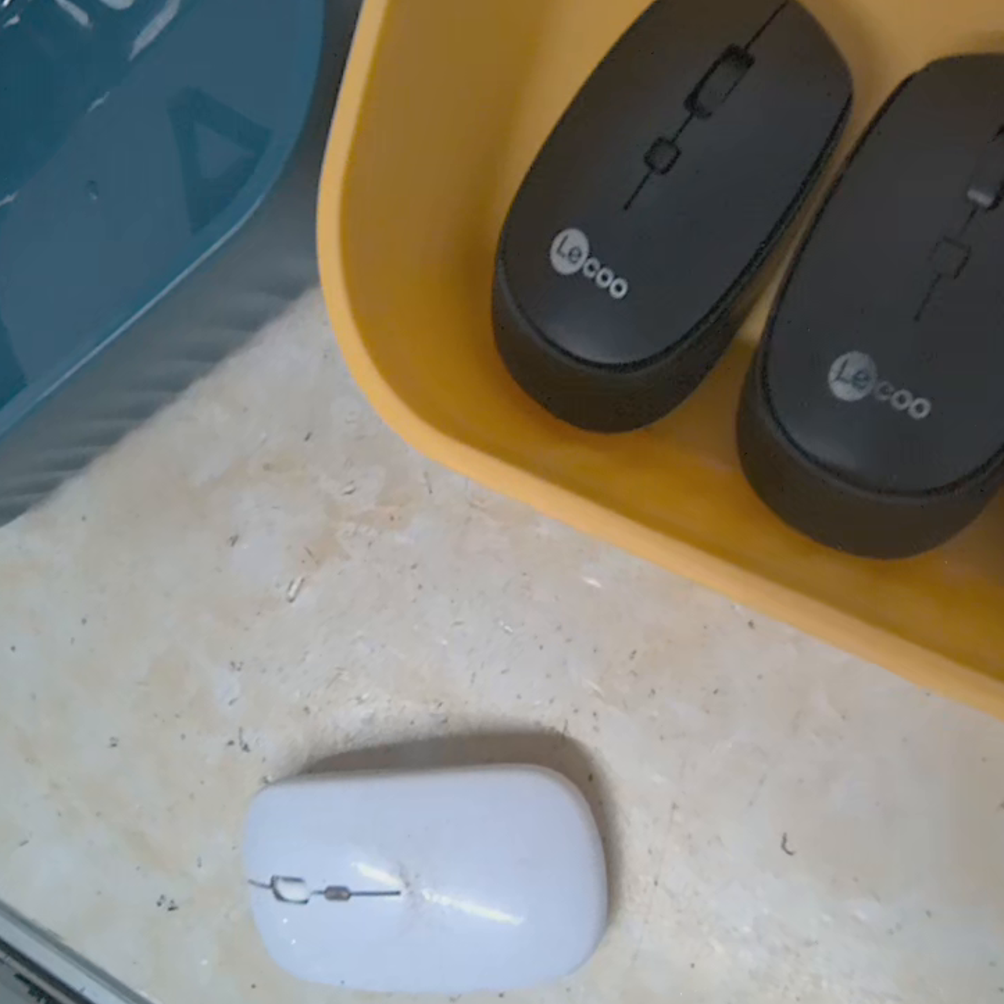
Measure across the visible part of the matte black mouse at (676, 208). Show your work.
Real span ≈ 5.6 cm
Edge pixels: (546, 139), (770, 258)
Span in the image = √((770 - 546)² + (258 - 139)²) = 254 px
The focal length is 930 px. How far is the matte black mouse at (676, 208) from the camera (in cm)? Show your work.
Depth = focal length · real span / span in the image = 930 · 5.6 / 254 = 20.5 cm
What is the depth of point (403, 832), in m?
0.25
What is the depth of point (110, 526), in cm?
30.3
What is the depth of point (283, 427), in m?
0.28
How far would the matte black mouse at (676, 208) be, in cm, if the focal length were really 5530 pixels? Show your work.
Depth = focal length · real span / span in the image = 5530 · 5.6 / 254 = 121.9 cm
